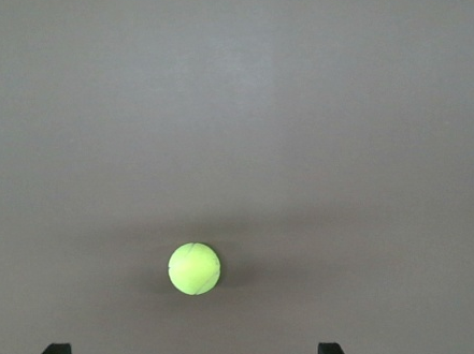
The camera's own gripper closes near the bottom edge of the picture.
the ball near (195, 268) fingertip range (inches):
14
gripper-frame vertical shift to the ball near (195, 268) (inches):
down by 2
